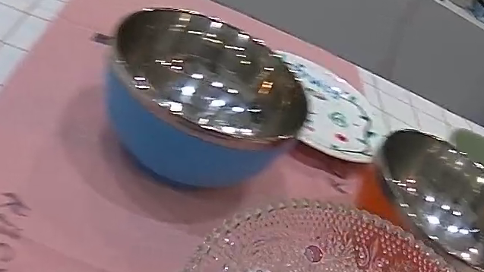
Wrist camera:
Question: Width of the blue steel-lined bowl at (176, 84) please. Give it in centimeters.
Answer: Somewhere near 11.8 cm.

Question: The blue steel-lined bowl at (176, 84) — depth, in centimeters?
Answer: 37.5 cm, roughly.

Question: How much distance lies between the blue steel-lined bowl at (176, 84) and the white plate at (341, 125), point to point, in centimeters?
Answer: Looks like 18.6 cm.

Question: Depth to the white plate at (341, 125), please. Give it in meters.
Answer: It's roughly 0.493 m from the lens.

